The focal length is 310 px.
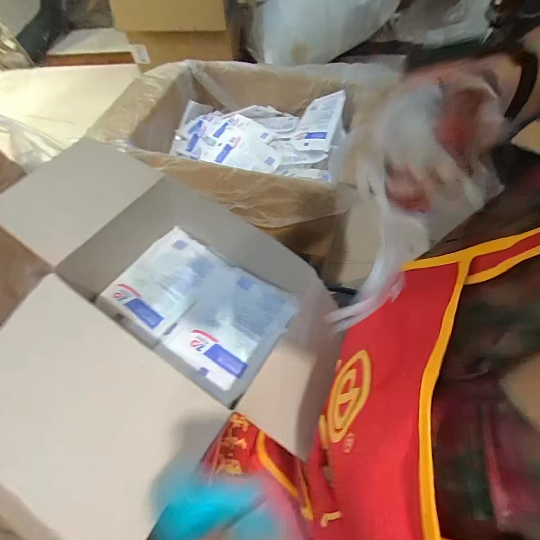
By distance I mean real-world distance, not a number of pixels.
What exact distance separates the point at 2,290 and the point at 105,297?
1.990 ft

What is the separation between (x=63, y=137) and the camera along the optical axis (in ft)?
5.53

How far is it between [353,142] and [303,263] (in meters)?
0.47

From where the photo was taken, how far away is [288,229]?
0.76m

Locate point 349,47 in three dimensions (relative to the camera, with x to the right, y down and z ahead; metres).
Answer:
(0.513, -1.431, 1.978)

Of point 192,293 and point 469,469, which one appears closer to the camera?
point 469,469

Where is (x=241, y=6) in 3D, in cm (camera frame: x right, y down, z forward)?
(-18.2, -165.9, 193.4)

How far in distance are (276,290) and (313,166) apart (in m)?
0.48

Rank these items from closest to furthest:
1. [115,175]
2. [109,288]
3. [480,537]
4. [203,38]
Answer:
1. [480,537]
2. [115,175]
3. [109,288]
4. [203,38]

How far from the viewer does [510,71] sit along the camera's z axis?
23.0 cm

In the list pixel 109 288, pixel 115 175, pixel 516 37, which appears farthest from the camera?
pixel 516 37

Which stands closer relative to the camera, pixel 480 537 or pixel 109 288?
pixel 480 537

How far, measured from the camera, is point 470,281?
217 mm

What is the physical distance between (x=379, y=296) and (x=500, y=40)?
147.9cm

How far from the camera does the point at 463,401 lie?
17.1 centimetres

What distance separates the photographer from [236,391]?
41.8cm

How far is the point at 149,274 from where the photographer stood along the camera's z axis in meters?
0.50

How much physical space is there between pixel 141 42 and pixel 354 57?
1340 mm

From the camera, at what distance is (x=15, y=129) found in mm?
724

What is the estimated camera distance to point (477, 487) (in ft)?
0.49

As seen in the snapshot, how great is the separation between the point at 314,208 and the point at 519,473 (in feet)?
2.04

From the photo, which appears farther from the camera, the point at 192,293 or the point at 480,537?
the point at 192,293

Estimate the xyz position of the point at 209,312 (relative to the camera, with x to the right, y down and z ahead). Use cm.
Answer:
(-9.3, 6.6, 47.2)
